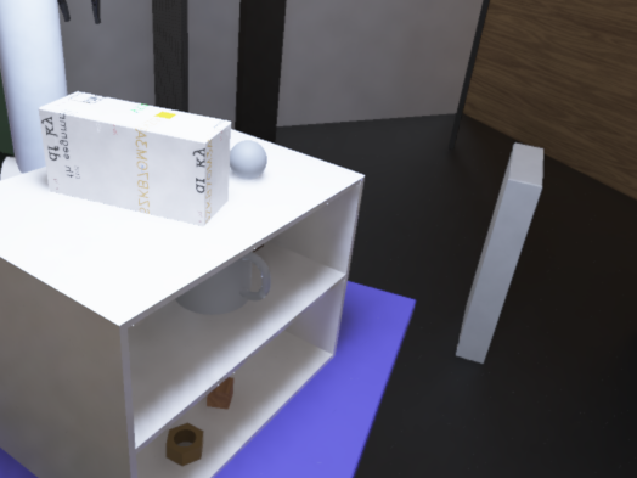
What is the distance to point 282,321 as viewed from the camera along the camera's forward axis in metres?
0.67

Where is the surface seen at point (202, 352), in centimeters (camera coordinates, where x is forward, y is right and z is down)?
(60.8, -12.0, 11.6)

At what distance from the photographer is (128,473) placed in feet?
1.65

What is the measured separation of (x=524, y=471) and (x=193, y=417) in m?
1.33

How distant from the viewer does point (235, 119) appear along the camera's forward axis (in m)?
2.82

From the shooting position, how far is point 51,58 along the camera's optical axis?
0.81m

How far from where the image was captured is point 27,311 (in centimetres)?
49.1

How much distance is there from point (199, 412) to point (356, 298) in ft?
1.15

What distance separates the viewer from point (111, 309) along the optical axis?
43.7cm

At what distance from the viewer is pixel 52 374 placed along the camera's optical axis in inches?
20.03

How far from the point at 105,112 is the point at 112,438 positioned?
291 millimetres

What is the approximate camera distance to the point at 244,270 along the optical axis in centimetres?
66.0

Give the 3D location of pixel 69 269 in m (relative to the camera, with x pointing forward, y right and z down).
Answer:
(0.475, -0.200, 0.024)

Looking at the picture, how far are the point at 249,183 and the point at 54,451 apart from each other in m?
0.33

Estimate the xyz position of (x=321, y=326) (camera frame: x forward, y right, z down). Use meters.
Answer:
(0.825, 0.004, 0.122)

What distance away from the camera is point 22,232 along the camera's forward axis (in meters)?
0.51
